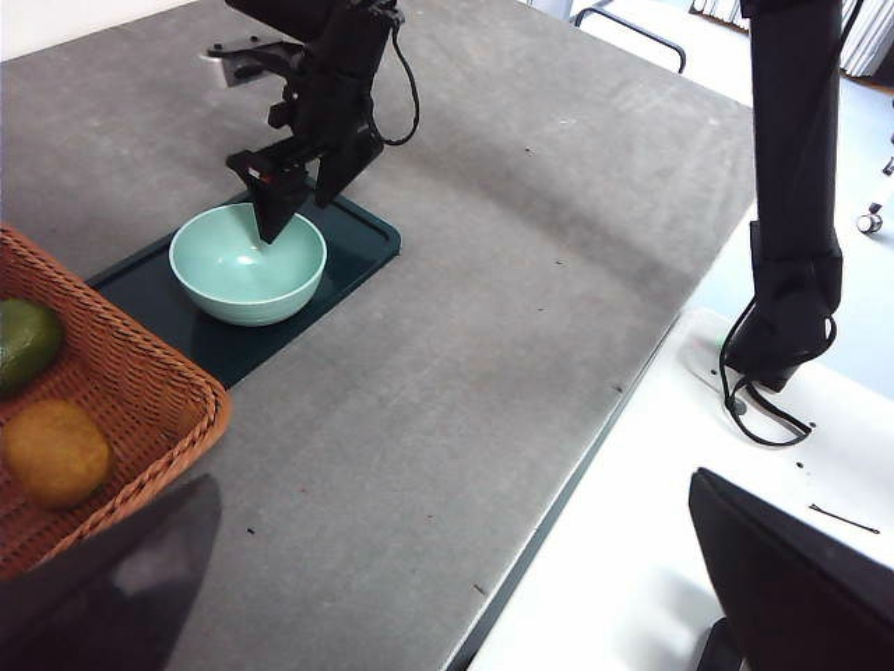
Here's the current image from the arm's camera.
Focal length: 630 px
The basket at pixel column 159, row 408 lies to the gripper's left.
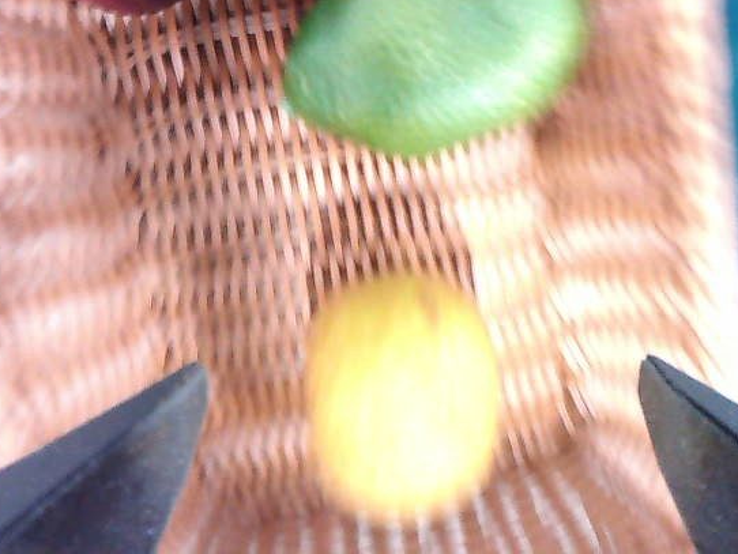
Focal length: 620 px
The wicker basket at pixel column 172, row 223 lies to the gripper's left.
